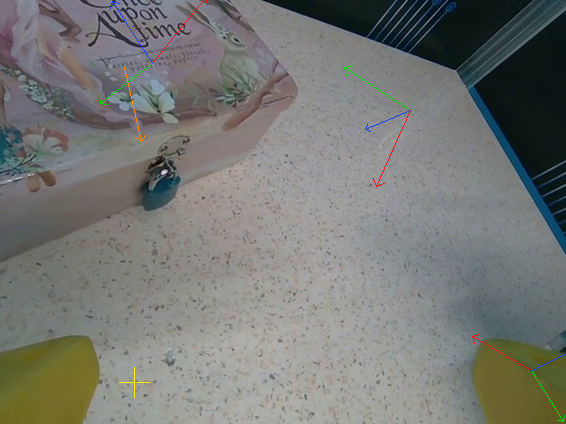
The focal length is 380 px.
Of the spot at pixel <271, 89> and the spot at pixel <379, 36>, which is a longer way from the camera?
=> The spot at pixel <379, 36> is more distant.
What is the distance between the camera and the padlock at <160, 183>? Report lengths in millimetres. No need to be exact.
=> Depth: 246mm.
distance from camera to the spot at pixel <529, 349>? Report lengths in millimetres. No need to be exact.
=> Maybe 82mm.
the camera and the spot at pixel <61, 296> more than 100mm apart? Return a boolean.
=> True
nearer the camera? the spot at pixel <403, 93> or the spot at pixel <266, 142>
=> The spot at pixel <266, 142> is closer.
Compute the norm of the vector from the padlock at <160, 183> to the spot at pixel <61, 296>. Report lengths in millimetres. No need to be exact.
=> I get 89mm.
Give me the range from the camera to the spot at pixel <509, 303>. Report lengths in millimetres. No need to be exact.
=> The depth is 461mm.
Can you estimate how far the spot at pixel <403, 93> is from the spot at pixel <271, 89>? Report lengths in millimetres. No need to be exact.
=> 380mm or so.
